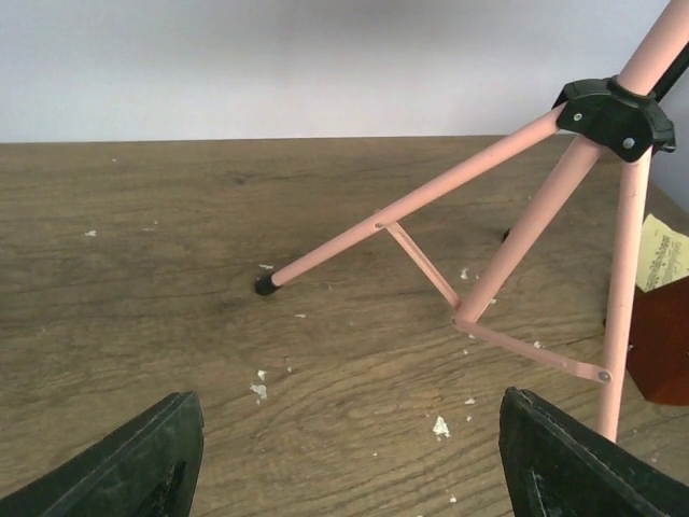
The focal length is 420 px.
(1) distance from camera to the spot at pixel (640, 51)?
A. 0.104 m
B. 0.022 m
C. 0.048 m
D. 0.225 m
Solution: D
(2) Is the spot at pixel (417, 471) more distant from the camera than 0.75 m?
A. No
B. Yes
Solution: A
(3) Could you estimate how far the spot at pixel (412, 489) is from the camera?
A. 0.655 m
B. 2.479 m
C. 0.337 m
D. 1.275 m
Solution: C
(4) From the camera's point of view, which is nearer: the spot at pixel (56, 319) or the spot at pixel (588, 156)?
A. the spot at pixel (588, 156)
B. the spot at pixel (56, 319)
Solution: A
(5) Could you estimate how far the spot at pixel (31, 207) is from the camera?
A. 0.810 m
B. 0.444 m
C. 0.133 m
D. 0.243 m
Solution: B
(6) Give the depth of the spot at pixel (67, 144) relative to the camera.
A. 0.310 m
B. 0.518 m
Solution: B
